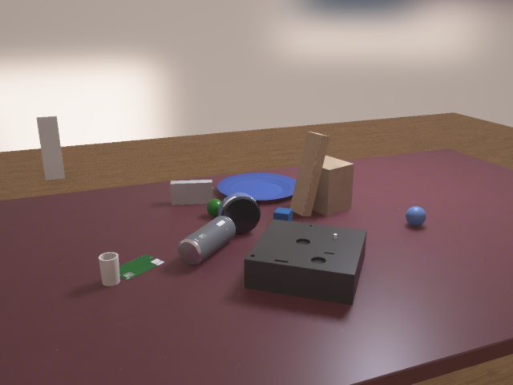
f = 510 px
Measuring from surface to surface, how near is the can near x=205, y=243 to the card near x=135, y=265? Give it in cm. approx. 3 cm
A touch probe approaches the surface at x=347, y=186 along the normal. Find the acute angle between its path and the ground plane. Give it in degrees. approx. 0 deg
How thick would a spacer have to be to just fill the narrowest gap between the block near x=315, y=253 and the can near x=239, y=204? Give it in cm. approx. 6 cm
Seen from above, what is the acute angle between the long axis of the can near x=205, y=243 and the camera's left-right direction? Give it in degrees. approx. 63 deg
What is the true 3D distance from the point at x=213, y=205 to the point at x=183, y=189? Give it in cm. approx. 12 cm
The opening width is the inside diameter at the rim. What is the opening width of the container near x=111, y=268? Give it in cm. approx. 3 cm
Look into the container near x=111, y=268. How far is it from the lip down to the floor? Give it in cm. approx. 4 cm
